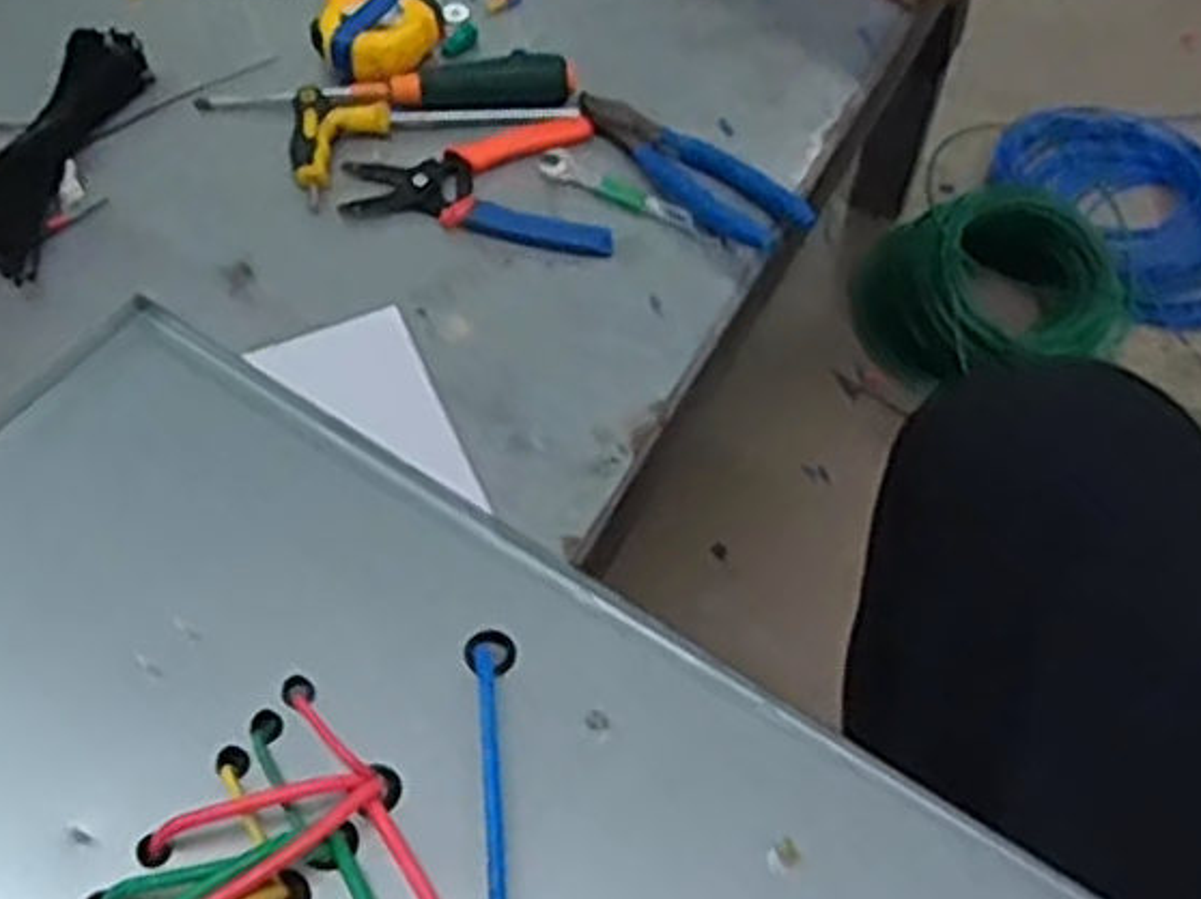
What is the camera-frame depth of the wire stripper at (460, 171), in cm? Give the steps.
Edge pixels: (345, 166), (614, 249)
Actual size across the view: about 16.2 cm
Size in pixels = sqrt((614 - 345)^2 + (249 - 166)^2) = 282 px
Focal length: about 1300 px
Depth = focal length * actual size / size in pixels = 1300 * 16.2 / 282 = 74.7 cm
